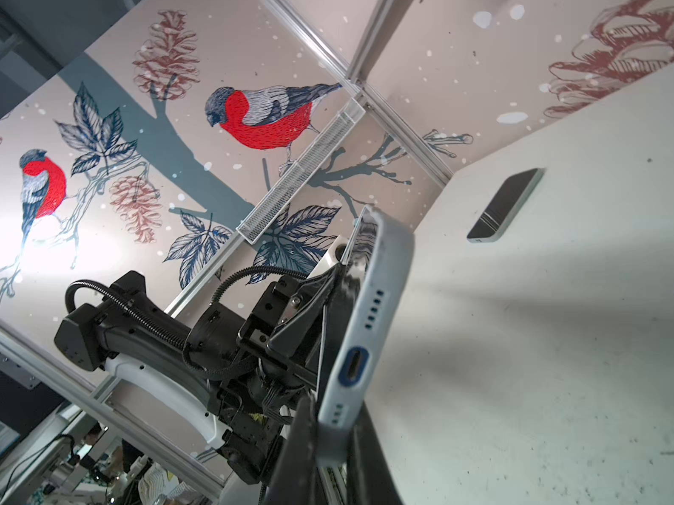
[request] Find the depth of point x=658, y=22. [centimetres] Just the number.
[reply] 40.9
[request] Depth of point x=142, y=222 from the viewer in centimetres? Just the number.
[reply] 71.5
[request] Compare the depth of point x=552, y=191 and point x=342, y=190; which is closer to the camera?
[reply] point x=552, y=191
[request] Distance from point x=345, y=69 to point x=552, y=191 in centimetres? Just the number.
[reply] 65.0
